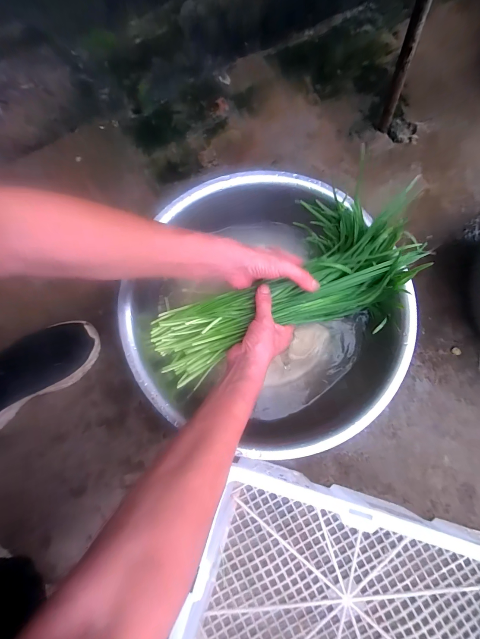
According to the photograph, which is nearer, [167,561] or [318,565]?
[167,561]

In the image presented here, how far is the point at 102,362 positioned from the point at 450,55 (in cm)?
100.4

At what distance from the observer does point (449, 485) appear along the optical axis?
1.460 ft

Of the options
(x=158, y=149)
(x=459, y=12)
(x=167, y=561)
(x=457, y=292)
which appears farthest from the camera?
(x=459, y=12)

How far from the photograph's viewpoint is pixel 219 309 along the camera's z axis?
0.423 meters

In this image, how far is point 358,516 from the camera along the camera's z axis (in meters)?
0.295

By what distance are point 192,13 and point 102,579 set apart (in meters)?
0.809

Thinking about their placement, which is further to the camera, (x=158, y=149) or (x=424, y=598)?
(x=158, y=149)

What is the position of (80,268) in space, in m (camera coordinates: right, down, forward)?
(-0.155, -0.050, 0.276)

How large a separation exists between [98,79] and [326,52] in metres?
0.486

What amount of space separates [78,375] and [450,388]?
632 millimetres

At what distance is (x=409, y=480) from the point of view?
0.451 m

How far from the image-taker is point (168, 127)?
1.930 ft

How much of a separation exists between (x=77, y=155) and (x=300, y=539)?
2.661ft

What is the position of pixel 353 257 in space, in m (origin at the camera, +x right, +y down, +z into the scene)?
(0.164, -0.090, 0.410)

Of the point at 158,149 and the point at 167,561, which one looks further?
the point at 158,149

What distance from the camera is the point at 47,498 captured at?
0.454 metres

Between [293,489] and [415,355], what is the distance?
13.33 inches

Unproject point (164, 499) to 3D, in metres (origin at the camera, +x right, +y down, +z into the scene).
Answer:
(-0.060, 0.144, 0.226)

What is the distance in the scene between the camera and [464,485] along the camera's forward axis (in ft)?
1.455

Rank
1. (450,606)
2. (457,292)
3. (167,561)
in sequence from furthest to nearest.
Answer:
(457,292) → (450,606) → (167,561)

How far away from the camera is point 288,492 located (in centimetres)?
30.3

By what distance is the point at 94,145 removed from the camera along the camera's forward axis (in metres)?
0.585
